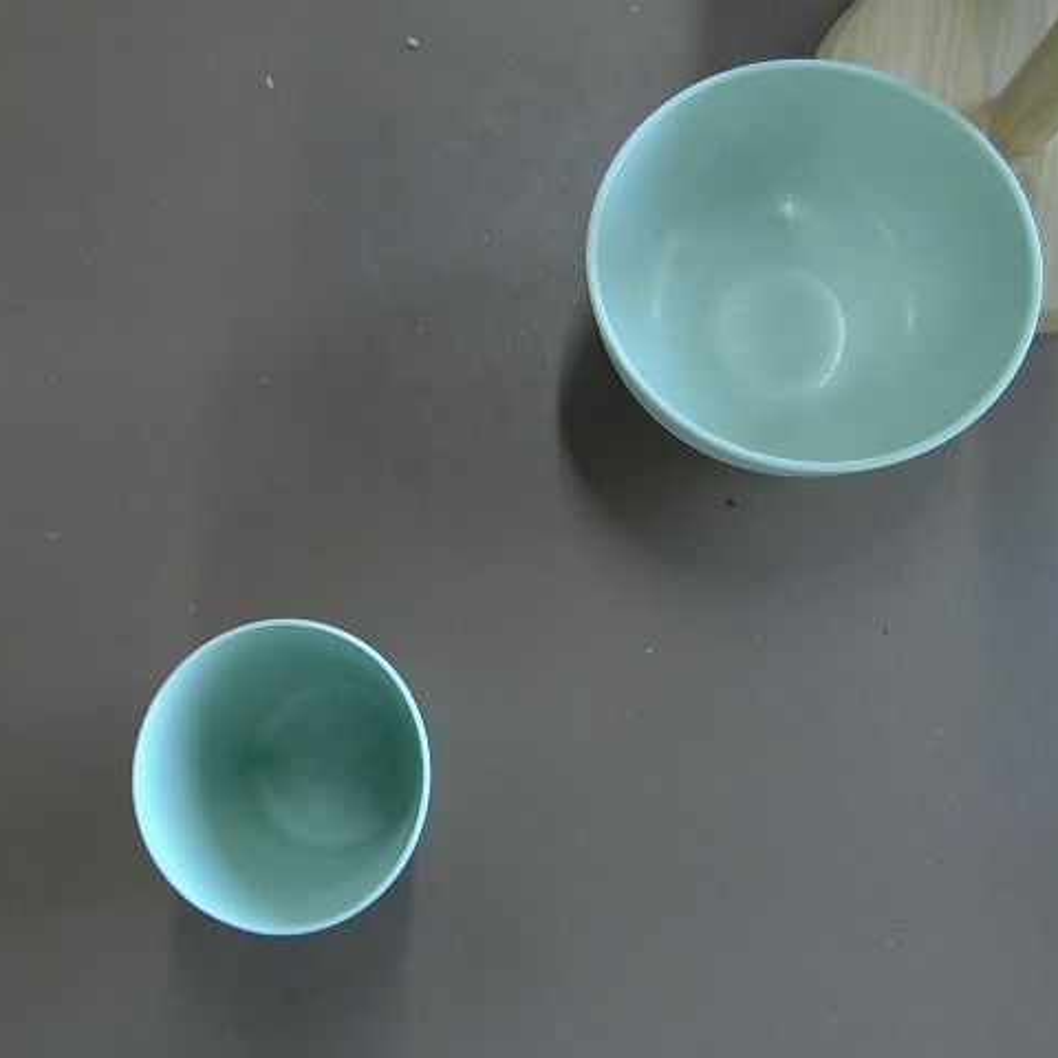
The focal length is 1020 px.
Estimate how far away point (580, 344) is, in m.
0.364
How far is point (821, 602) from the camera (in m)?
0.342
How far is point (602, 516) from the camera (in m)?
0.352
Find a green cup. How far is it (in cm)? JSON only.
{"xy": [278, 776], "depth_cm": 33.6}
